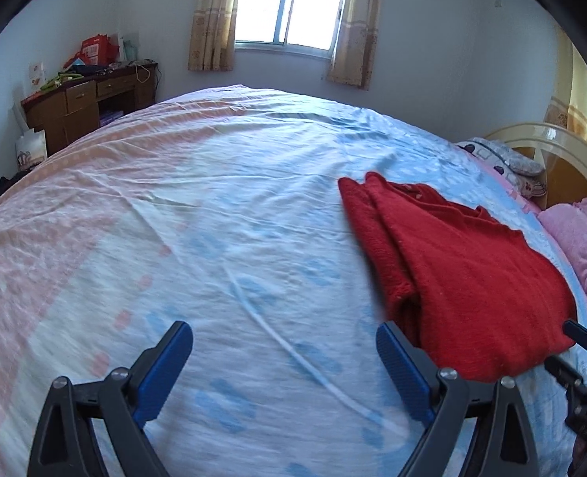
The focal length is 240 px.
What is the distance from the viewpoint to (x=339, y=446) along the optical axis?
8.5 cm

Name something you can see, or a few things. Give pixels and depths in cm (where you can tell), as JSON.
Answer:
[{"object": "cream headboard", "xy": [556, 145]}, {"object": "bedsheet", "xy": [219, 232], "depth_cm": 18.7}, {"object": "pink pillow", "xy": [580, 240]}, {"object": "brown desk", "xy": [89, 103]}, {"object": "red bag", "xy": [98, 49]}, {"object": "window", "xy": [289, 16]}]

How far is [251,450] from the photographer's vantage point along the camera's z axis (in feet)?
0.25

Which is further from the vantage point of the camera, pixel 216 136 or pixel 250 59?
pixel 250 59

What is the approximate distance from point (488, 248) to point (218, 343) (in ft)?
1.10

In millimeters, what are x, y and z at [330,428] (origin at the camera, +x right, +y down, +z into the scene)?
(20, 94, 92)

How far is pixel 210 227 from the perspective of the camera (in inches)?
7.48

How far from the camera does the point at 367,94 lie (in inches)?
67.12

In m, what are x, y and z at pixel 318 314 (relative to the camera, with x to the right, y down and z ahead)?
(0.016, 0.047, 0.146)

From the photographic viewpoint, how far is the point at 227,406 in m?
0.09

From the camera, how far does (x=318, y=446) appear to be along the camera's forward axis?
8.4 cm

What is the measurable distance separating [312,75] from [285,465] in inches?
85.72

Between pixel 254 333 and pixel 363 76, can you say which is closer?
pixel 254 333

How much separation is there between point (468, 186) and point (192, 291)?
0.60 m

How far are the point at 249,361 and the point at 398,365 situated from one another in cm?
7.6

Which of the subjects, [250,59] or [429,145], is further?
[250,59]

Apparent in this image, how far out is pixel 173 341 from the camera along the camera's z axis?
0.09m

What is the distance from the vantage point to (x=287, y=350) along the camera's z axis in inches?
4.86
